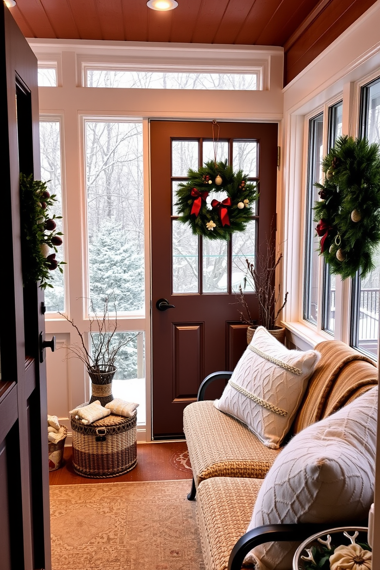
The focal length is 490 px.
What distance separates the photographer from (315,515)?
4.10 ft

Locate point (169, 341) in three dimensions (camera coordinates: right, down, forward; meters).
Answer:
(-0.14, 0.40, 3.45)

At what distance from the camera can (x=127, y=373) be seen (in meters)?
3.51

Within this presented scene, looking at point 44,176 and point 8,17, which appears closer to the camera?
point 8,17

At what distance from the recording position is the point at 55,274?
11.1 ft

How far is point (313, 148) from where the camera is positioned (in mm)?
3109

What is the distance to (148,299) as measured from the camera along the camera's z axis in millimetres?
3408

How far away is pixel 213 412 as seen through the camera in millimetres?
2553

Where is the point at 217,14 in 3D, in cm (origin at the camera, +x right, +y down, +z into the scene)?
(16, -154, 279)

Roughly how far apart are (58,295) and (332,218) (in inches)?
77.6

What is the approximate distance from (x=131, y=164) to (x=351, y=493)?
2653mm

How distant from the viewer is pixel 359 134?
2.38m

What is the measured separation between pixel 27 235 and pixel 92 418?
1.70 meters

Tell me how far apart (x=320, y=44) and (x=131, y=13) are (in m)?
1.08

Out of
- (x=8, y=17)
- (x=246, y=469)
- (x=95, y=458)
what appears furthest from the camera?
(x=95, y=458)

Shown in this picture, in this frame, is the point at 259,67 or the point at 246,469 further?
the point at 259,67

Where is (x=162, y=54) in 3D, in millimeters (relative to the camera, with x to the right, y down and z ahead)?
(-183, -1541, 3266)

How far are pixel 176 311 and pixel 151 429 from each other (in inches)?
34.2

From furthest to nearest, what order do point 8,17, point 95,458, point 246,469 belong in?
point 95,458
point 246,469
point 8,17

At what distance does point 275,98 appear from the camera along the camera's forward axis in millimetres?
3332

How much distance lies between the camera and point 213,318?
137 inches

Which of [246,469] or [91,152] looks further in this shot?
[91,152]

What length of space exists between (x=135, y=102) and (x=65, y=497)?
250 centimetres
